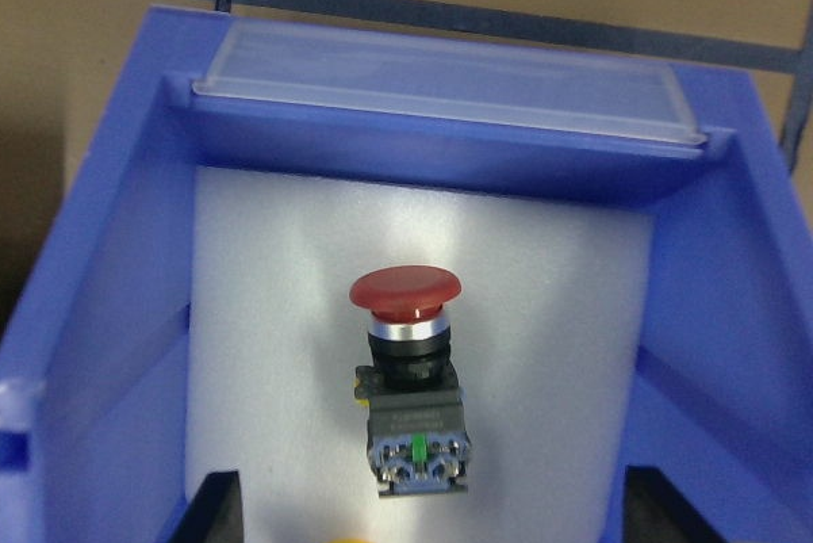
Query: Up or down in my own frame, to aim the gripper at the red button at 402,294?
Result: up
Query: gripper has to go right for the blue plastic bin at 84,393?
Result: Nope
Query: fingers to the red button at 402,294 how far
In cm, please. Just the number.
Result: 6.6
